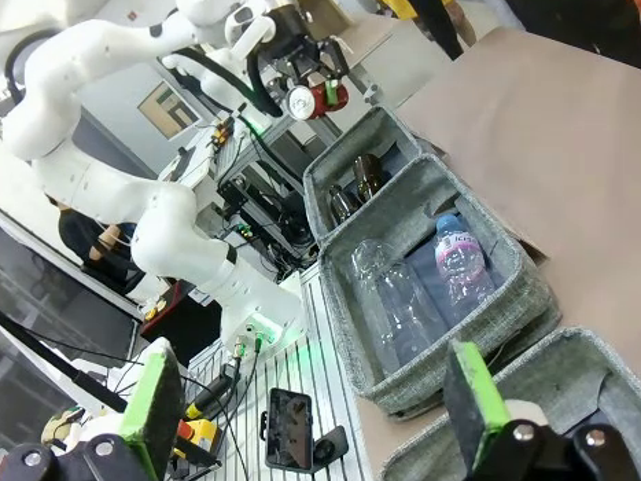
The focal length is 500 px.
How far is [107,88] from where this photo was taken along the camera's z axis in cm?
491.3

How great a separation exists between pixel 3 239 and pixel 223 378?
354.2 cm

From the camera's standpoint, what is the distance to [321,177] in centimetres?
102.3

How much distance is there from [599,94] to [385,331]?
467mm

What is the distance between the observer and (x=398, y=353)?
0.597 meters

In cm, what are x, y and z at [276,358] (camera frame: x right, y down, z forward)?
(-9.3, 25.3, 105.4)

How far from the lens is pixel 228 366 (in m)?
1.090

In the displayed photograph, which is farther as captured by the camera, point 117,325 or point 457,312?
point 117,325

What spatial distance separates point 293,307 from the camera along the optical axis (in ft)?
3.629

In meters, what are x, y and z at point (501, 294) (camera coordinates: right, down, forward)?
(0.167, 0.050, 0.438)

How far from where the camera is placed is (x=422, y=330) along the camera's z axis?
0.594 metres

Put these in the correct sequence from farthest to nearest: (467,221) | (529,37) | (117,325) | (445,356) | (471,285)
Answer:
1. (117,325)
2. (529,37)
3. (467,221)
4. (471,285)
5. (445,356)

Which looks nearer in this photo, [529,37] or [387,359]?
[387,359]

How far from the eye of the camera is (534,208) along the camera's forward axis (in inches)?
23.67

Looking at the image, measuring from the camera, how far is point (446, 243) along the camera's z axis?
598mm

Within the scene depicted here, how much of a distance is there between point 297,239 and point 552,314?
2.319m

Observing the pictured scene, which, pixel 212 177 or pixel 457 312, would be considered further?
pixel 212 177

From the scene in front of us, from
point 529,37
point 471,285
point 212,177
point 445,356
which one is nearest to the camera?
point 445,356

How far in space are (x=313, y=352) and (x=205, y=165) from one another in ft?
5.671

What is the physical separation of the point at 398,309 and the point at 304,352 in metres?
0.408

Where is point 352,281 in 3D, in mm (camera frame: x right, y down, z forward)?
(47, 60, 735)

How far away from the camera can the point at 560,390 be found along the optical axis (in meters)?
0.400

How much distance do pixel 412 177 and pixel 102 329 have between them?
159.31 inches
